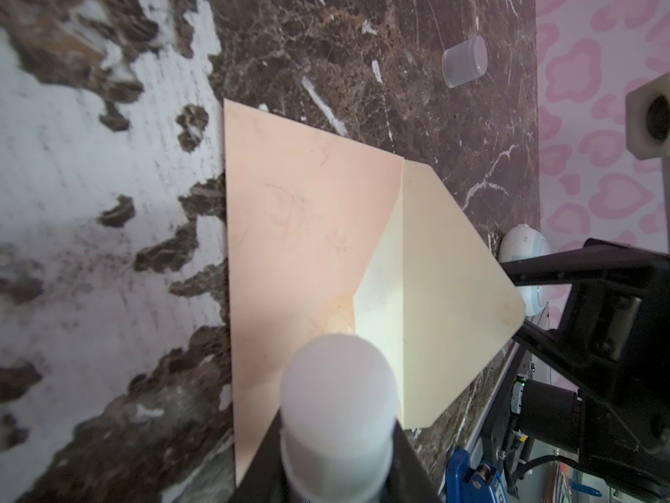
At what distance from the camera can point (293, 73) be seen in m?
0.117

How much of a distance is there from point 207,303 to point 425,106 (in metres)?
0.186

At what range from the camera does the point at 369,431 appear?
50 millimetres

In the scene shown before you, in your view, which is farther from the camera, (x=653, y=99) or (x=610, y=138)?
(x=610, y=138)

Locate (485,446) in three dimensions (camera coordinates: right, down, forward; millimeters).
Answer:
(159, 193, 299)

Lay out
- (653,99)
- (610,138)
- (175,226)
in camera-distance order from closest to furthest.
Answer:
(175,226) < (653,99) < (610,138)

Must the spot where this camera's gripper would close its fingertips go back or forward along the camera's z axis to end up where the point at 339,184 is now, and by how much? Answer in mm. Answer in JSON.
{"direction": "forward", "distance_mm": 41}

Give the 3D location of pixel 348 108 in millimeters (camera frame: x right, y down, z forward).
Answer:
(6, -67, 141)

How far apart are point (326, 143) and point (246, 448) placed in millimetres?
122

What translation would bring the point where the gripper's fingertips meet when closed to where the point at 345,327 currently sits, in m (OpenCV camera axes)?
(0.007, -0.016, 0.043)

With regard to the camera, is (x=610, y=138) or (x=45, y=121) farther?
(x=610, y=138)

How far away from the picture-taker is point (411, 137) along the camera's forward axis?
18.5 cm

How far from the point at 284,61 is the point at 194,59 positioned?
37 millimetres

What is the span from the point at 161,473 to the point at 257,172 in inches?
3.79

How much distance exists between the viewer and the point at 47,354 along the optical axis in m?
0.067

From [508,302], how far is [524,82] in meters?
0.405

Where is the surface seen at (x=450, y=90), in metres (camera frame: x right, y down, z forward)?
(0.093, -0.121, 0.227)

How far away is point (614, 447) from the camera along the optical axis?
268mm

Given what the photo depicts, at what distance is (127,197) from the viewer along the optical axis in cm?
7.8

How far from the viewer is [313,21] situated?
0.124m

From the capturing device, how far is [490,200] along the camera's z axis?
30.5cm

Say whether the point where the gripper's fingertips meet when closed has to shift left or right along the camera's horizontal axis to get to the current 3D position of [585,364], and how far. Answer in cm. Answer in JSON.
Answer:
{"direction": "right", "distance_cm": 11.8}

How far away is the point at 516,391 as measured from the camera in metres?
0.343

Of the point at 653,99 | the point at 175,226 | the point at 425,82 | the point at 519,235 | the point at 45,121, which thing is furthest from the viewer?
the point at 519,235

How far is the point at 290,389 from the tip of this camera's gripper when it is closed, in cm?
5.0

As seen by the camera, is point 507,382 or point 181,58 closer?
point 181,58
